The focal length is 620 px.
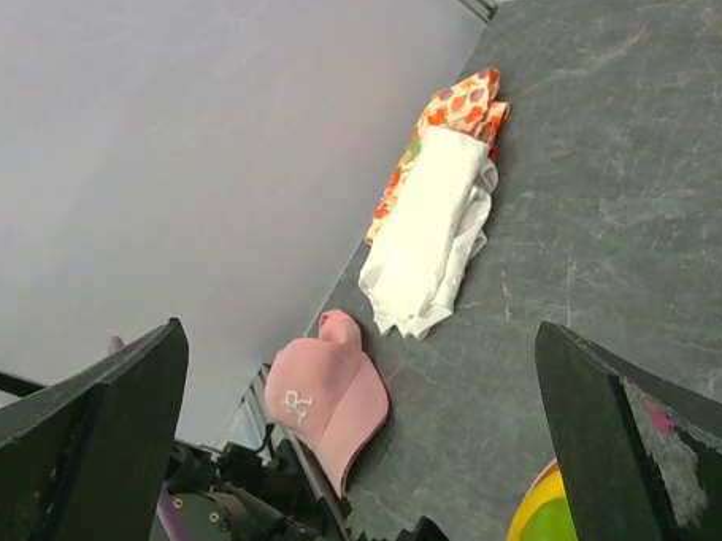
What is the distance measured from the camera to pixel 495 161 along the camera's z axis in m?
0.799

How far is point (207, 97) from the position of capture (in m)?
0.935

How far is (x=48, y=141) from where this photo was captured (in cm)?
88.1

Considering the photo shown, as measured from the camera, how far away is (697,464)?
7.7cm

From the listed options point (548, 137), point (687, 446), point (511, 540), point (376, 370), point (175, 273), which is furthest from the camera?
point (175, 273)

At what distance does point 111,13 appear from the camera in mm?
852

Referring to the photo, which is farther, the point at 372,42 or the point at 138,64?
the point at 372,42

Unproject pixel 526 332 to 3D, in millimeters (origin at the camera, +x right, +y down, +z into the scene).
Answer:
(168, 63, 633)

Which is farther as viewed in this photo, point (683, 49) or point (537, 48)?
point (537, 48)

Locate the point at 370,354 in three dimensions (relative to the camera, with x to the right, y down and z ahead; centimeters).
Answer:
(1.3, 11.4, 84.9)

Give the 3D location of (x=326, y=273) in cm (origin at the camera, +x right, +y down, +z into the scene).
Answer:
(-6.2, 0.5, 110.7)

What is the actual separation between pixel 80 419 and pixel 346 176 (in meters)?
0.980

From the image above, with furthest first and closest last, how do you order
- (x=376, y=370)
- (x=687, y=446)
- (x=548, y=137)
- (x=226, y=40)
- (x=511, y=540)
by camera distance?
1. (x=226, y=40)
2. (x=376, y=370)
3. (x=548, y=137)
4. (x=511, y=540)
5. (x=687, y=446)

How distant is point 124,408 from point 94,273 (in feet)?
3.063

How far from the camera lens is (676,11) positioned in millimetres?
641

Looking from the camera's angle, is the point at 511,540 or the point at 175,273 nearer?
the point at 511,540

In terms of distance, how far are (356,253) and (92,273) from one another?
1.352 ft

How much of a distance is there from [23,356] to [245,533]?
77.3 cm

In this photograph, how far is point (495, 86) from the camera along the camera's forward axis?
847 millimetres

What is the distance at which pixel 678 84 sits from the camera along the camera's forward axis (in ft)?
1.970

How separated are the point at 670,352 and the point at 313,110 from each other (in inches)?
26.86

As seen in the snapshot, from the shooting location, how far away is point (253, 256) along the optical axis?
3.437 ft
